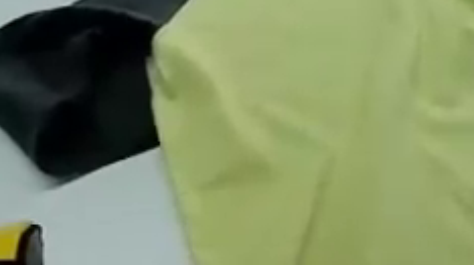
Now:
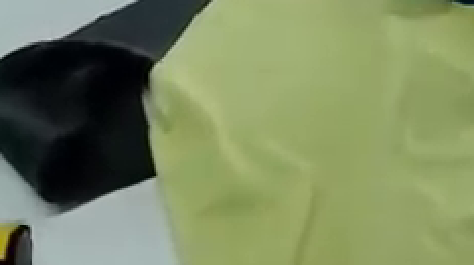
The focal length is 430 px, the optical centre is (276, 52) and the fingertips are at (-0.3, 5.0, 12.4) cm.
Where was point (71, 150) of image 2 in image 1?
[70, 119]
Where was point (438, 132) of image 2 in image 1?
[452, 97]
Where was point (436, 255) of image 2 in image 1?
[452, 226]
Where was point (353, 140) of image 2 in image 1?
[364, 105]
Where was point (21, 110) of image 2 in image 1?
[19, 79]
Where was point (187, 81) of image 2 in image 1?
[192, 47]
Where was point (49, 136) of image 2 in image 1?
[48, 104]
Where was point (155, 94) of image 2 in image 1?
[159, 60]
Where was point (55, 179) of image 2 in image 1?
[53, 149]
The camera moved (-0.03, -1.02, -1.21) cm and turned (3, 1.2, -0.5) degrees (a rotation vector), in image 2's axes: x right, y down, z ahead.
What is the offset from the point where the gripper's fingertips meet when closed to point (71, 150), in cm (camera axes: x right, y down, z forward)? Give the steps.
In image 1: (70, 119)
Lens distortion: too large to triangulate
Estimated depth ≈ 24.3 cm
Right of the camera ≈ -12.9 cm
Down from the camera ≈ 6.2 cm
Offset = (right, down, depth) - fingertips = (-12.9, 6.2, 24.3) - (-0.3, 5.0, 12.4) = (-12.6, 1.2, 11.9) cm
Is that point where the fingertips would close? no
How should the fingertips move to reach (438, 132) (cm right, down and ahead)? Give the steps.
In image 1: (452, 97)
Lens distortion: too large to triangulate
Estimated depth ≈ 28.7 cm
Right of the camera ≈ 11.5 cm
Down from the camera ≈ 5.7 cm
Offset = (right, down, depth) - fingertips = (11.5, 5.7, 28.7) - (-0.3, 5.0, 12.4) = (11.8, 0.7, 16.3) cm
Is that point where the fingertips would close? no
